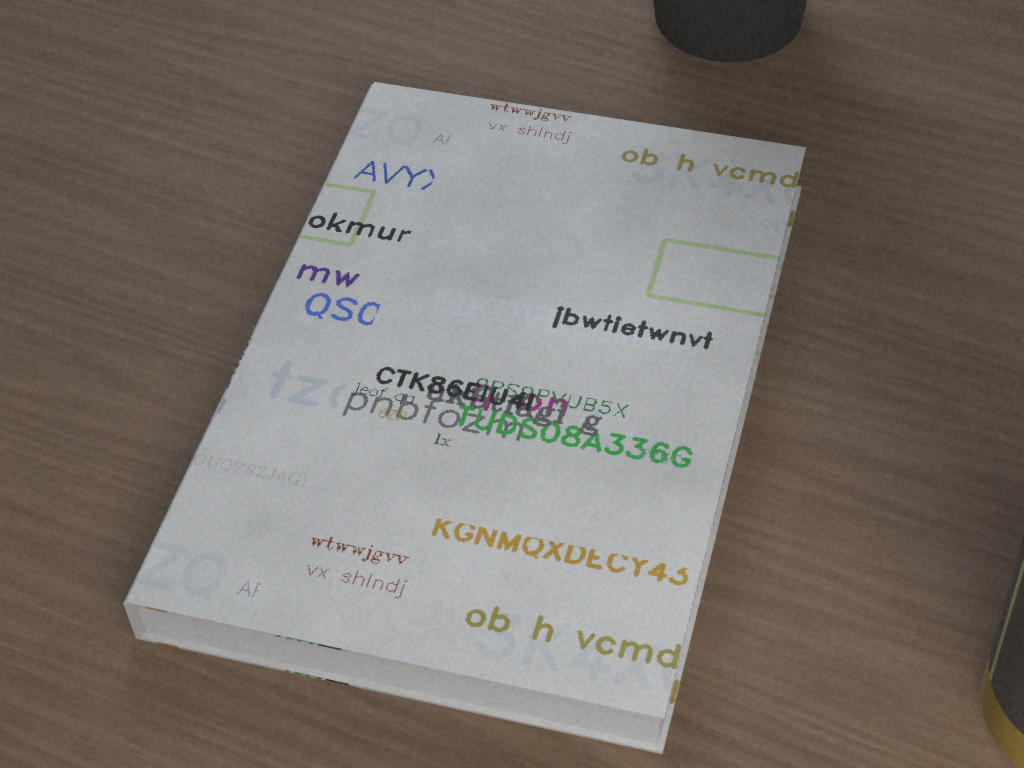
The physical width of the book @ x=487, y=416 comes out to 15.1 centimeters.
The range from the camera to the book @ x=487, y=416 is 54.6 centimeters.
